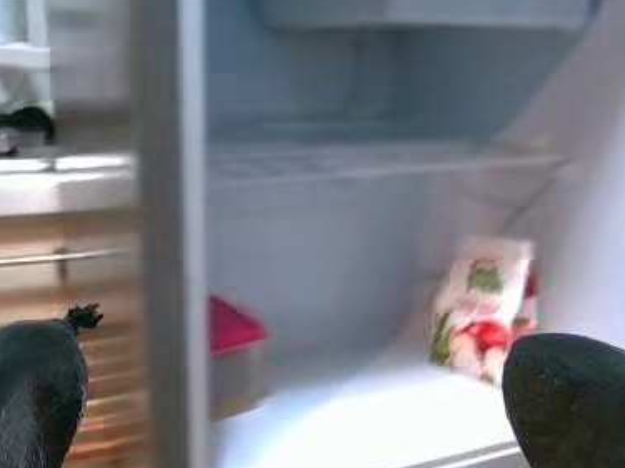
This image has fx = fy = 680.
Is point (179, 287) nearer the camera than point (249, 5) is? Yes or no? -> yes
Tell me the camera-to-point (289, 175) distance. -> The camera is 493 mm from point (289, 175).
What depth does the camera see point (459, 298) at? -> Approximately 603 mm.
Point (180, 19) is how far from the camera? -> It's roughly 324 mm from the lens.
